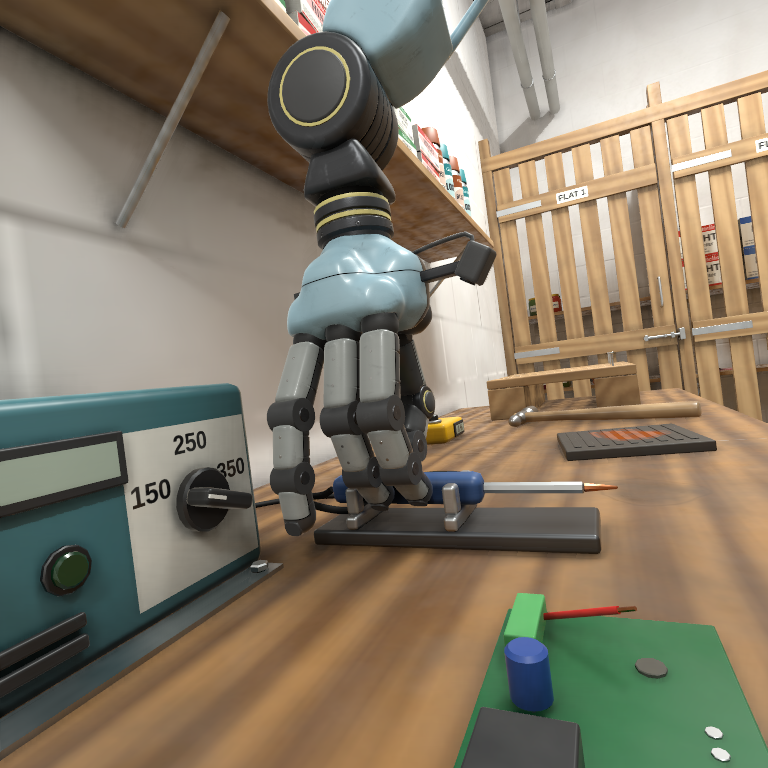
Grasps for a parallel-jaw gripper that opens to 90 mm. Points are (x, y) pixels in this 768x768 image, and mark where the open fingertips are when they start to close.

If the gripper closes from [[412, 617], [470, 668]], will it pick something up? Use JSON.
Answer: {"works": false, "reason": "misses"}

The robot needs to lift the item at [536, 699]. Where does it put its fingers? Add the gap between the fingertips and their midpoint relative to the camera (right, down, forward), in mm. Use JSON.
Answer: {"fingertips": [[474, 691], [590, 691]], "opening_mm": 37, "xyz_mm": [48, 101, 154]}

